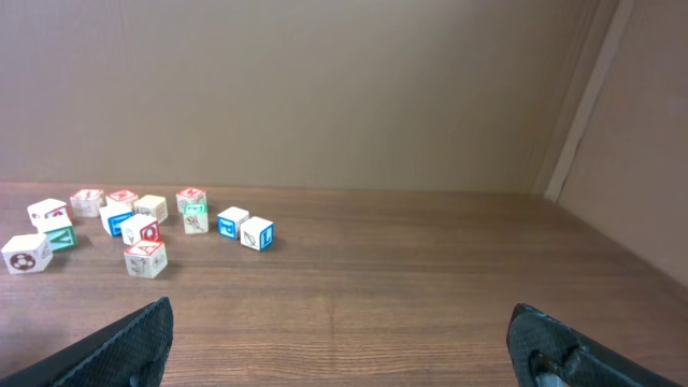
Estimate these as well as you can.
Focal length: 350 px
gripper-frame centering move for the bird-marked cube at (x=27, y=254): Left: 33.5 cm, then down: 14.1 cm.
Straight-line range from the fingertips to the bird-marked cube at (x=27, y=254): 43.1 cm.
